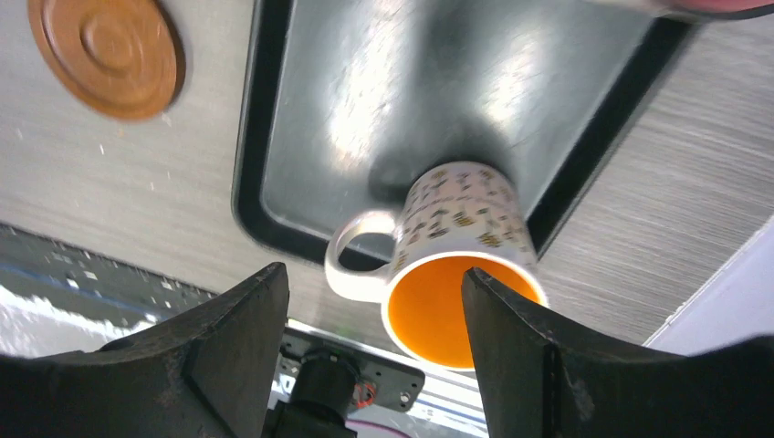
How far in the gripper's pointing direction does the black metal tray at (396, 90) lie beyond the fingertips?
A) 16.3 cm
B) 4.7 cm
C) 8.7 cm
A
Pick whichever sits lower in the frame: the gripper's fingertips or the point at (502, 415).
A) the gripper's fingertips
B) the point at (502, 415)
B
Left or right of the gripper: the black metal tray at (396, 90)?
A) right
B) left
A
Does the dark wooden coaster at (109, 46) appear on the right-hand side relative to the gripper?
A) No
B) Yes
A
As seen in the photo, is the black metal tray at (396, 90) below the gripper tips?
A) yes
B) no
B
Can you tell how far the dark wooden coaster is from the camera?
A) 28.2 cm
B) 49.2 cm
A
